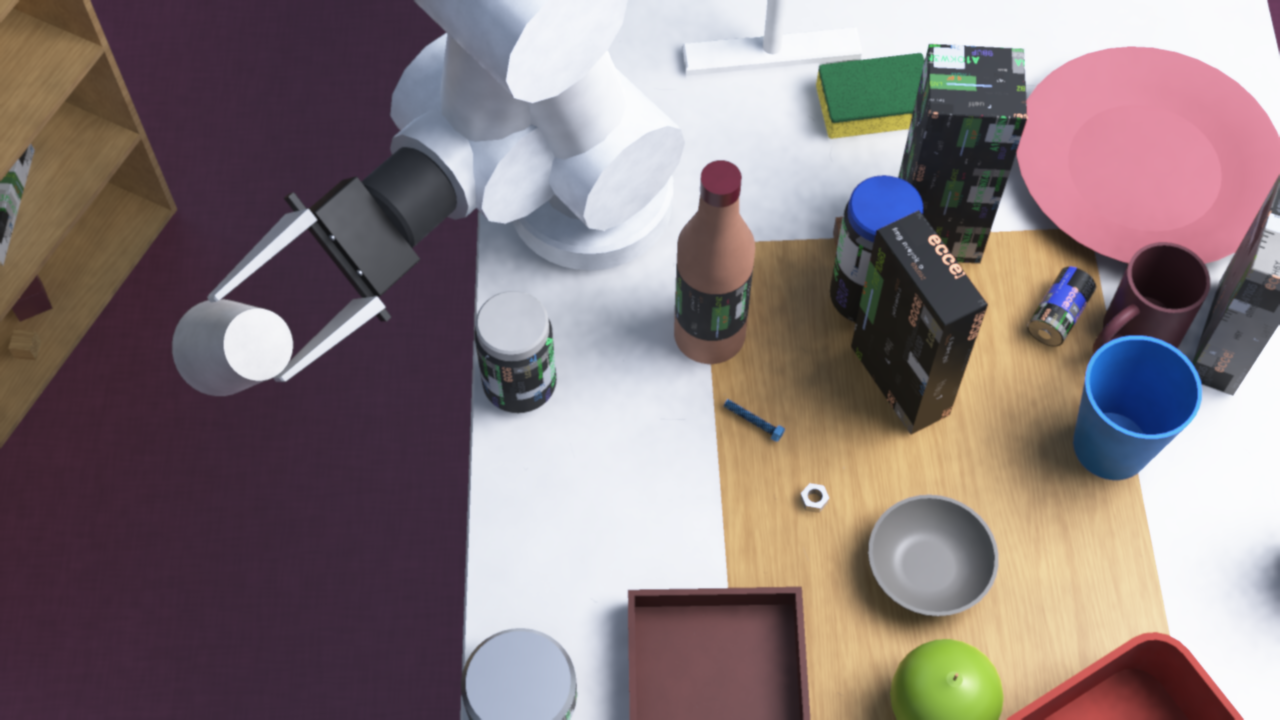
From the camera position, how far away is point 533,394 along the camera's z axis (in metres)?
1.43

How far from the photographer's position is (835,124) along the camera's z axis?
1.56m

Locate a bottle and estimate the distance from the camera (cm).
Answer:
[714,270], 134.8 cm

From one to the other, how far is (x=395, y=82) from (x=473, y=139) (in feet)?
4.27

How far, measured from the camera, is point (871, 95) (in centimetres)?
156.7

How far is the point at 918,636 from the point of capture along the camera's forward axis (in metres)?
1.36

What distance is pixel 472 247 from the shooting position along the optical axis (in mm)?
2493

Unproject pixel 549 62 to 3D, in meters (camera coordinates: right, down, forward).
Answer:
(-0.062, -0.204, 1.223)

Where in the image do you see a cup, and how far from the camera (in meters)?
(1135, 402), 1.429 meters

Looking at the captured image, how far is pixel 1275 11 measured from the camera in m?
2.69

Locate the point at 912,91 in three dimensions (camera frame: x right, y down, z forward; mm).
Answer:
(239, -236, 1569)

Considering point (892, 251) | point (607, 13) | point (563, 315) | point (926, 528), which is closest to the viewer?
point (607, 13)

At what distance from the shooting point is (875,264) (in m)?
1.35

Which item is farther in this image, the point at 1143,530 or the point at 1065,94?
the point at 1065,94

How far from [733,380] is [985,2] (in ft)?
1.52

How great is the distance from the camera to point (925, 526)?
1.40 metres

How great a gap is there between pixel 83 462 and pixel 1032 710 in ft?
4.84

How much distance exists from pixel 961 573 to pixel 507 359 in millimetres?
388

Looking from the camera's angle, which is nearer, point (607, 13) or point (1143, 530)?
point (607, 13)
